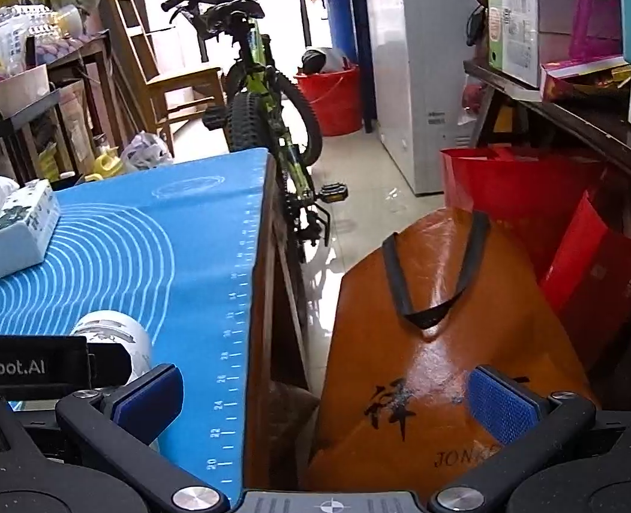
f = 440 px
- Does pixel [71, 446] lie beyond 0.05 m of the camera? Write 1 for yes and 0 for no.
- 1
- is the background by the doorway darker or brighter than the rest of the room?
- it's brighter, with the light there looking washed out.
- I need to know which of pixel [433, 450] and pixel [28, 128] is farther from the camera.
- pixel [28, 128]
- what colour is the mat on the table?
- blue with white markings
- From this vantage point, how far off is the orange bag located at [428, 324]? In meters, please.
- 0.505 m
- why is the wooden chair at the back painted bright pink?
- it isn't pink, it's a brown wood colour
